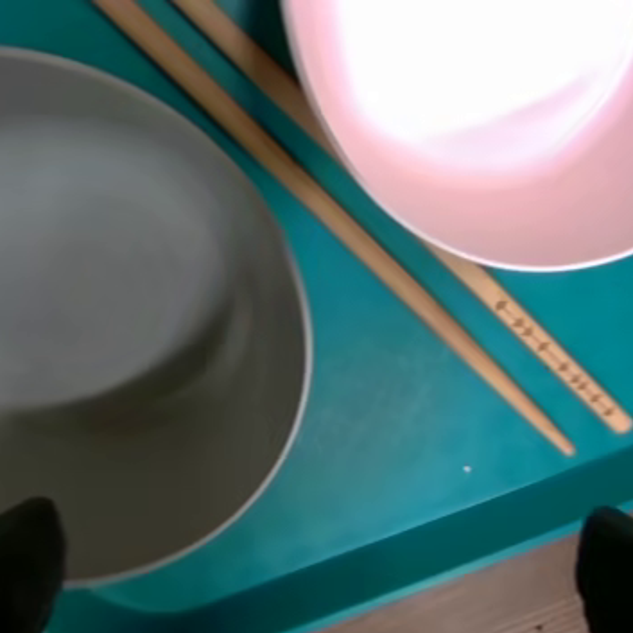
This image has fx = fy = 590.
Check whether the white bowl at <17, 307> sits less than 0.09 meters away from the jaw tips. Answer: No
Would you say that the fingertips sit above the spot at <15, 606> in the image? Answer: Yes.
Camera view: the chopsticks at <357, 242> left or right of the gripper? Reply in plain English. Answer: Going by the photo, right.
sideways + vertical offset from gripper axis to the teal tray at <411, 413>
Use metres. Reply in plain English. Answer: Move the gripper 0.030 meters right and 0.040 meters down.
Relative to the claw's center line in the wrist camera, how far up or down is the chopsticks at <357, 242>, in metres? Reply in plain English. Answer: Just 0.019 meters up.
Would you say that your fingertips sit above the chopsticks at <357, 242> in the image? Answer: No.
